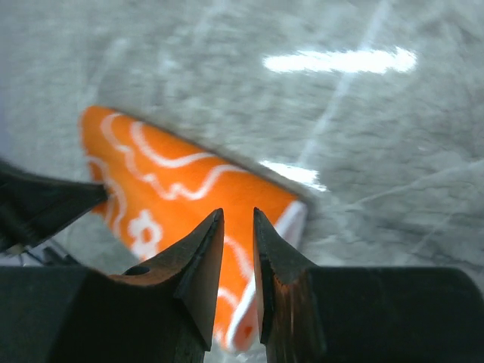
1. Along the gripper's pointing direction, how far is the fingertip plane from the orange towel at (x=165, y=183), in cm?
6.8 centimeters
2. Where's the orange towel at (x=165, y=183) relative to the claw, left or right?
Left
